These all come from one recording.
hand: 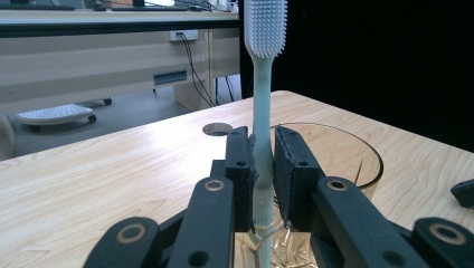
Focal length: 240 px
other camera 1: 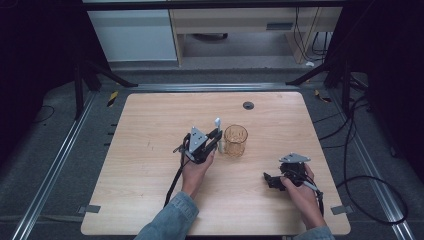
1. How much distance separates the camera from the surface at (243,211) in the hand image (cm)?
8.1
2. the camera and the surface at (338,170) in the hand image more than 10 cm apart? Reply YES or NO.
YES
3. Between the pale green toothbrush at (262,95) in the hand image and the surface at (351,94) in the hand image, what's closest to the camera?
pale green toothbrush at (262,95) in the hand image
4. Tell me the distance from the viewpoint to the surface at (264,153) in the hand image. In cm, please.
9.9
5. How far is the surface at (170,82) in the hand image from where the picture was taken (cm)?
150.9
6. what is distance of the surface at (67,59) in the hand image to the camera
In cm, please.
114.8
